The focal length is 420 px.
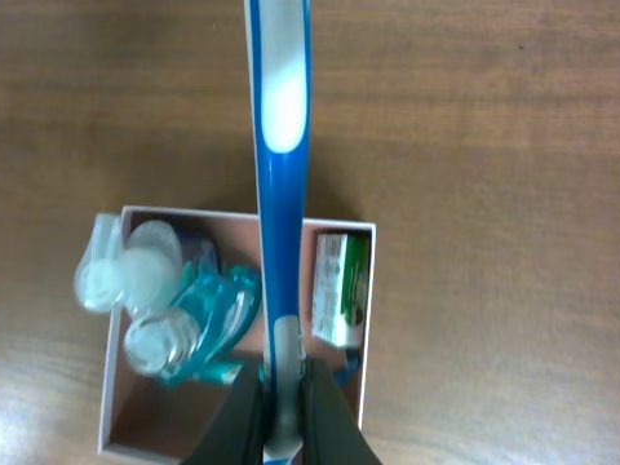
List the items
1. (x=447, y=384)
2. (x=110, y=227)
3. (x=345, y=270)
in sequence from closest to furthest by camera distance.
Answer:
1. (x=110, y=227)
2. (x=345, y=270)
3. (x=447, y=384)

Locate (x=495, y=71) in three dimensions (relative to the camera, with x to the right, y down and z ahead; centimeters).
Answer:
(16.2, -14.2, 38.2)

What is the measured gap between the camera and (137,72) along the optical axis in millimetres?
420

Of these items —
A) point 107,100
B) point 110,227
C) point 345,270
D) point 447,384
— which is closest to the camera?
point 110,227

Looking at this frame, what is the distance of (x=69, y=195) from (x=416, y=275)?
0.358 m

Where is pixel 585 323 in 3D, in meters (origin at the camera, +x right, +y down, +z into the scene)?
(0.223, 0.074, 0.361)

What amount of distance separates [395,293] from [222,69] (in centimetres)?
27.2

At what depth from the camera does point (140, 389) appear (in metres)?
0.359

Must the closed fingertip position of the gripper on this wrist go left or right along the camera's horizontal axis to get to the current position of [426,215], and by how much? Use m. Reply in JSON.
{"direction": "right", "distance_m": 0.111}

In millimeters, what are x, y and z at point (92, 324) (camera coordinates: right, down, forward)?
(-222, 94, 407)

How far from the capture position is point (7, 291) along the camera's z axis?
0.421m

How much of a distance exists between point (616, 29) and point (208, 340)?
416mm

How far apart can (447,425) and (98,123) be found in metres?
0.442

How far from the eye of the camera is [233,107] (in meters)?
0.404

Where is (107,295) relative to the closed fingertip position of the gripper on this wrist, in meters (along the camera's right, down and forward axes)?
(-0.108, 0.002, 0.137)

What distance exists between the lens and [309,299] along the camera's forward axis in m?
0.384

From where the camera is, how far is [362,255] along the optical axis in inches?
12.95

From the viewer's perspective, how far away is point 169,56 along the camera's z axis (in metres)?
0.417

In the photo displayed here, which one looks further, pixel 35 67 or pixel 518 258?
pixel 35 67

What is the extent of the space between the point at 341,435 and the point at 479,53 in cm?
40.1

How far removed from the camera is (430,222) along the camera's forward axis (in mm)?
379

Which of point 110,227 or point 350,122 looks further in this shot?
point 350,122

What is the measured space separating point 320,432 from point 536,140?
38.0 centimetres

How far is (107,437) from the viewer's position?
0.309 m

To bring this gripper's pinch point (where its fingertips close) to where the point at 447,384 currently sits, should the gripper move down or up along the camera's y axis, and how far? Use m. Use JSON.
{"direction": "down", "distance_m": 0.095}

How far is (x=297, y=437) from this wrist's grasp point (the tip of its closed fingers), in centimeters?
1.4

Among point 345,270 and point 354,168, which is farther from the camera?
point 354,168
